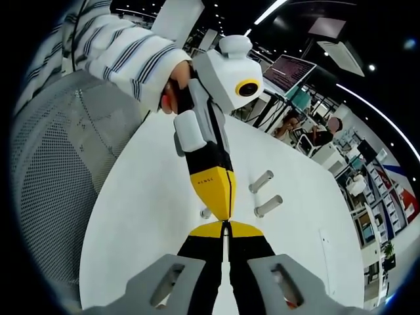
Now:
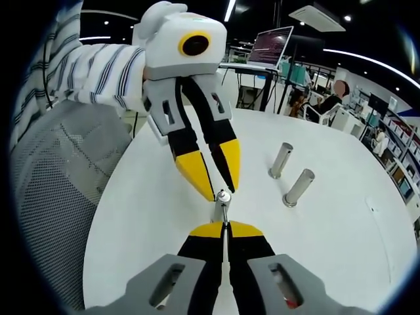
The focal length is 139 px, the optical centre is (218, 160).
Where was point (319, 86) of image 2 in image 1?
[317, 114]
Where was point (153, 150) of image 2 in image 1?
[162, 141]
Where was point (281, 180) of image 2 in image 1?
[256, 195]
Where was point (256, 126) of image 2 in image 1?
[249, 143]
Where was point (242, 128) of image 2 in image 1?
[237, 141]
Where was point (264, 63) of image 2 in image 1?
[275, 85]
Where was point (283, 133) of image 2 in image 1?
[269, 155]
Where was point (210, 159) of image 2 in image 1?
hidden
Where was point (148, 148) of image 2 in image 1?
[157, 137]
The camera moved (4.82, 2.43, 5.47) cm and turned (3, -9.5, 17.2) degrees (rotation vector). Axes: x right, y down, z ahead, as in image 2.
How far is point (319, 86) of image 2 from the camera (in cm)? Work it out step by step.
Match in image 1: (317, 114)
Lens distortion: too large to triangulate
Depth ≈ 375.4 cm
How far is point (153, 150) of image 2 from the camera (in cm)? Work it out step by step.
Match in image 1: (162, 141)
Lens distortion: too large to triangulate
Depth ≈ 25.6 cm
